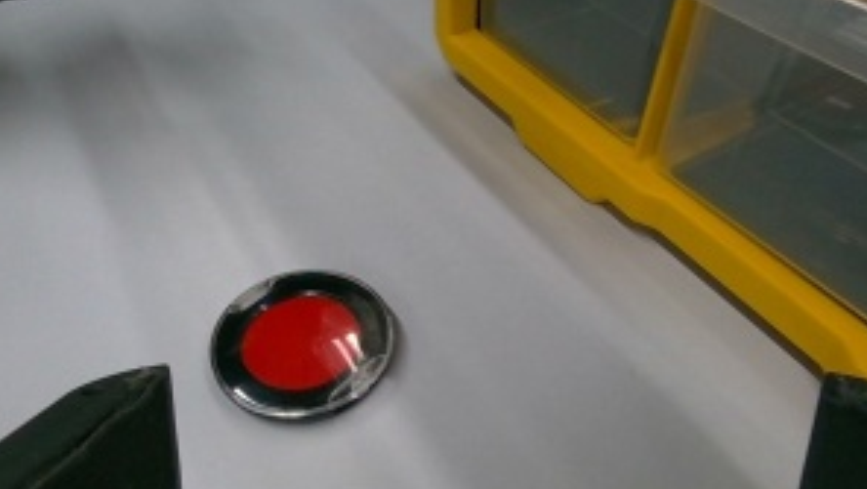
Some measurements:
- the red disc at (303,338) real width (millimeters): 40
